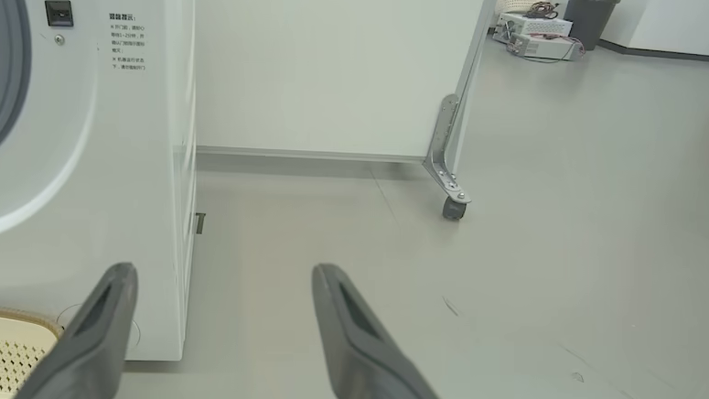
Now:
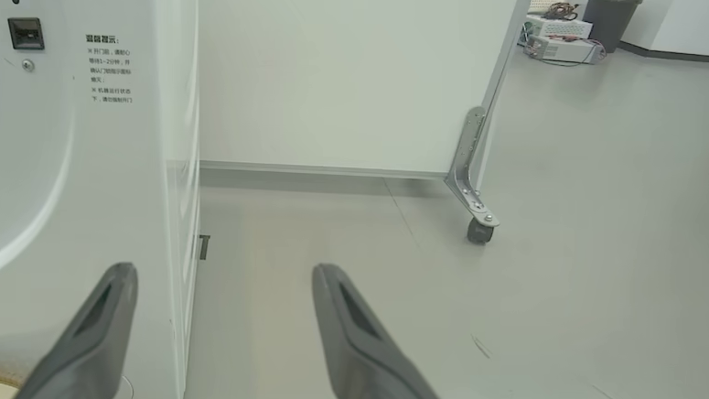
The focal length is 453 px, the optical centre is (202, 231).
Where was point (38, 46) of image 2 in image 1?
[68, 23]
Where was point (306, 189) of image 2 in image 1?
[294, 173]
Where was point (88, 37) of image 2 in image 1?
[111, 15]
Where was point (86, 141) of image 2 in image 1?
[106, 103]
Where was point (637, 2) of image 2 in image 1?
[615, 1]
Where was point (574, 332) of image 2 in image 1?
[537, 296]
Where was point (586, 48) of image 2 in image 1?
[566, 46]
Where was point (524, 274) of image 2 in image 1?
[494, 246]
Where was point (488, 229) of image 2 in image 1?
[461, 206]
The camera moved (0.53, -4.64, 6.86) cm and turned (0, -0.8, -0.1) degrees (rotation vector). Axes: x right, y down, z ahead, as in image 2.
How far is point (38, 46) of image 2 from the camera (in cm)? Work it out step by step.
Same point in image 1: (68, 23)
Lens distortion: small
Without the rotation = (68, 23) rotated by (0, 0.8, 0.1) degrees = (75, 24)
Shift in x = 75 - 38 = 37 px
Pixels from centre = 75 - 202 = -127 px
Depth = (focal length · move right - pixels from centre · move ahead) / shift = (453 · 0.53 - (-127) · 6.86) / 37 = (240.09 - (-871.22)) / 37 = 1111.31 / 37 = 30.0 cm
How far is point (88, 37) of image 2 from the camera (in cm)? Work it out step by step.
Same point in image 1: (111, 15)
Lens distortion: small
Without the rotation = (111, 15) rotated by (0, 0.8, 0.1) degrees = (118, 15)
Shift in x = 118 - 88 = 30 px
Pixels from centre = 118 - 202 = -84 px
Depth = (focal length · move right - pixels from centre · move ahead) / shift = (453 · 0.53 - (-84) · 6.86) / 30 = (240.09 - (-576.24)) / 30 = 816.33 / 30 = 27.2 cm
